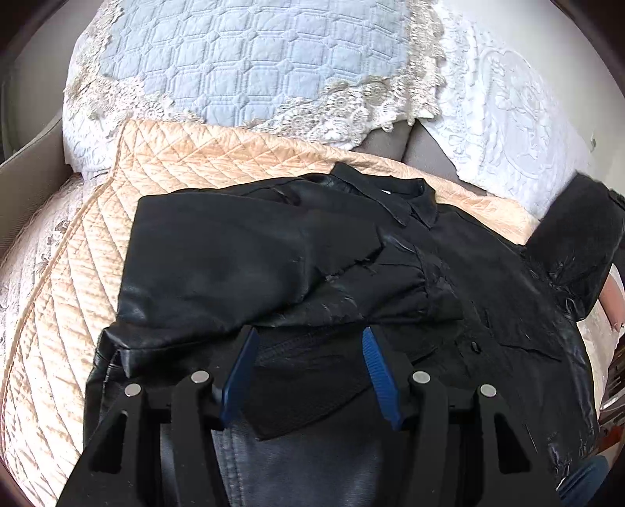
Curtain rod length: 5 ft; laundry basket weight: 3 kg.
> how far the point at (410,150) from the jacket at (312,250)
39.3 cm
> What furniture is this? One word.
Sofa
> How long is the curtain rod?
5 ft
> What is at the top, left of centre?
A light blue quilted cover with lace trim
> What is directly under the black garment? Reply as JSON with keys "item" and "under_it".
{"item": "black garment", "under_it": "peach quilted cover"}
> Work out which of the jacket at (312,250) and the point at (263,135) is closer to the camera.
the jacket at (312,250)
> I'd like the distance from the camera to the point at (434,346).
17.8 cm
